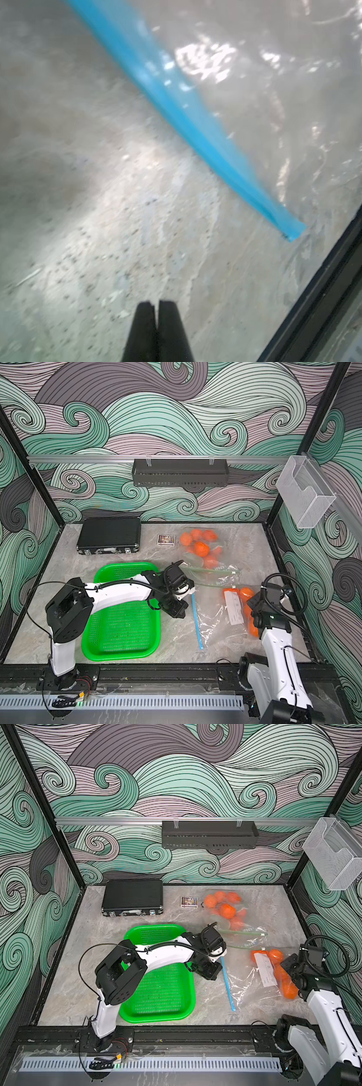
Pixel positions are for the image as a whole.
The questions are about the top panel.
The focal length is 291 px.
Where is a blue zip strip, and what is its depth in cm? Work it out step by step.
Pixel: (149, 62)
Edge pixels: (122, 68), (156, 41)
Size in the image = sqrt((156 - 122)^2 + (68 - 41)^2) = 43 px
Physical size ≈ 1.8 cm
Depth = focal length * physical size / size in the image = 291 * 1.8 / 43 = 12.2 cm
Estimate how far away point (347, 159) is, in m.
0.198
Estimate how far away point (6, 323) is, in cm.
12.4
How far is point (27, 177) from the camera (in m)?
0.116
